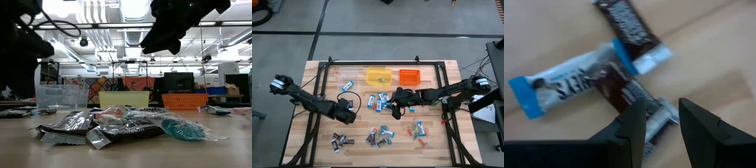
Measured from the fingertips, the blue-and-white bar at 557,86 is 8.1 cm away.
